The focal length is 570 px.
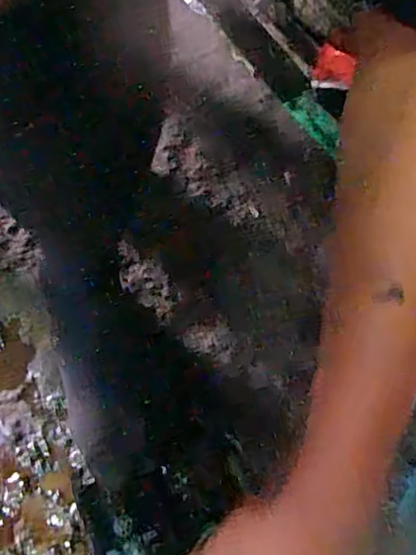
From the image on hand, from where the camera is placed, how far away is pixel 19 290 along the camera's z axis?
1.886ft

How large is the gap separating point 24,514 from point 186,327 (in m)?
0.23

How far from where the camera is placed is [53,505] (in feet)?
1.57

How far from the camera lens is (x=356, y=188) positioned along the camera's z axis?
282 mm

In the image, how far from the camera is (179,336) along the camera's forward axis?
560 mm

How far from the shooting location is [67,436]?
1.672 feet

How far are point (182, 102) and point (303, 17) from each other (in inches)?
6.57

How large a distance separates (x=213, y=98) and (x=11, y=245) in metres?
0.28

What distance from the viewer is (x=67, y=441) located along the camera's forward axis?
19.91 inches

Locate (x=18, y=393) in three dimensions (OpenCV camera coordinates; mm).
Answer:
(-182, 110, 527)

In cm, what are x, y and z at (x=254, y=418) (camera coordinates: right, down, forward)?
(4.0, 13.0, 53.3)

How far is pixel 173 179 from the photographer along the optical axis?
64.4 centimetres

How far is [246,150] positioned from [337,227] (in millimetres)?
378

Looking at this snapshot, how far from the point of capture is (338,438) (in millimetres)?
283

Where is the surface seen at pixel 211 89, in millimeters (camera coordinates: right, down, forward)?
(1, -212, 644)

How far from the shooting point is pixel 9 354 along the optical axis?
1.809 ft
